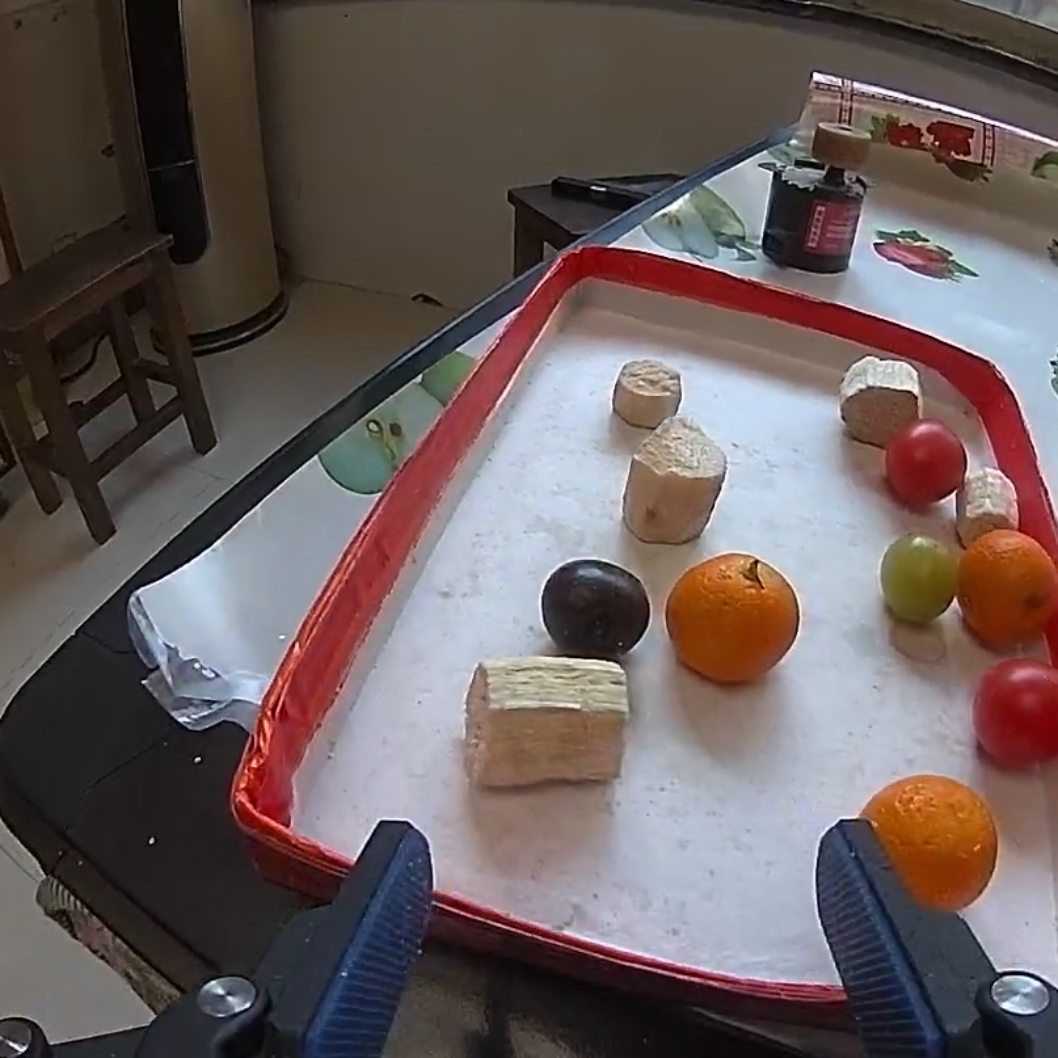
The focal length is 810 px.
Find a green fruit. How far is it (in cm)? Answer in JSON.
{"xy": [919, 577], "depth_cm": 24.2}
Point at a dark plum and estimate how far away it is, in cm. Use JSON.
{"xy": [594, 607], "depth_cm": 20.9}
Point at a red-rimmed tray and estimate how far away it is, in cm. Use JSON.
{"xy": [793, 772], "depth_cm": 20.5}
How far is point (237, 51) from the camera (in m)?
1.343
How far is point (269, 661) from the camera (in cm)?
21.1
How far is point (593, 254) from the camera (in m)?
0.341
